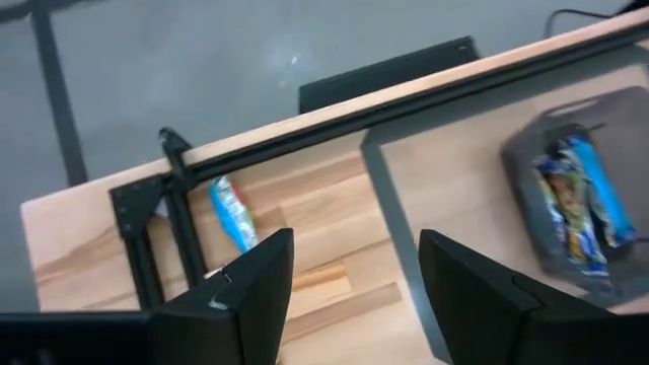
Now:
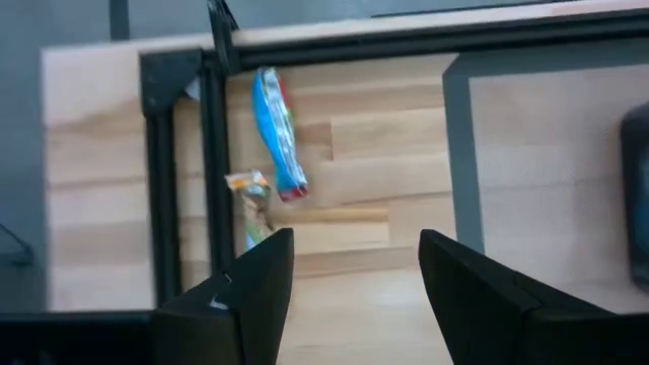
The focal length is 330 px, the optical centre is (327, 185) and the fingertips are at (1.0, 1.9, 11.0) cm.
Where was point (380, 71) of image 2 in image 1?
[311, 156]
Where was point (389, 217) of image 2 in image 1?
[347, 271]
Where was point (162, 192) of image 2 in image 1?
[152, 301]
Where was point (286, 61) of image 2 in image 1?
[234, 167]
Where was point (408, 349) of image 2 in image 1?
out of view
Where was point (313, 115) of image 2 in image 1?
[265, 204]
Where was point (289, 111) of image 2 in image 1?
[245, 206]
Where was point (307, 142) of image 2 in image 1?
[265, 227]
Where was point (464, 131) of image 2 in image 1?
[388, 187]
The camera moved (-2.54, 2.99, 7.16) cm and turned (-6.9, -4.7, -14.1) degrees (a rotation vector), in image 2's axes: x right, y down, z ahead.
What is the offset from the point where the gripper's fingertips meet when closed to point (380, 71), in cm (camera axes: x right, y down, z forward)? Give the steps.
Match in image 1: (311, 156)
Lens distortion: small
Without the rotation = (311, 156) rotated by (6.9, 4.7, 14.1) degrees = (350, 116)
Shift in y = 116 - 71 = 45 px
Pixels from centre = 116 - 185 = -69 px
Depth = (focal length * move down - pixels from centre * move ahead) / shift = (330 * 2.99 - (-69) * 7.16) / 45 = (986.7 - (-494.04)) / 45 = 1480.74 / 45 = 32.9 cm
Right of the camera = (x - centre x) * depth / focal length = (380 - 327) * 32.9 / 330 = 5.3 cm
Down from the camera = (y - centre y) * depth / focal length = (71 - 185) * 32.9 / 330 = -11.4 cm
Offset = (right, down, depth) - fingertips = (5.3, -11.4, 32.9) - (1.0, 1.9, 11.0) = (4.3, -13.3, 21.9) cm
Would the fingertips close on that exact spot? no
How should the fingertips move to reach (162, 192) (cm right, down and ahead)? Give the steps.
Match in image 1: (152, 301)
Lens distortion: small, but there's too little parallax to triangulate reliably
Estimated depth: about 31.0 cm
Right of the camera = (x - centre x) * depth / focal length = (162 - 327) * 31.0 / 330 = -15.5 cm
Down from the camera = (y - centre y) * depth / focal length = (192 - 185) * 31.0 / 330 = 0.7 cm
Offset = (right, down, depth) - fingertips = (-15.5, 0.7, 31.0) - (1.0, 1.9, 11.0) = (-16.5, -1.2, 20.0) cm
Would the fingertips close on that exact spot? no
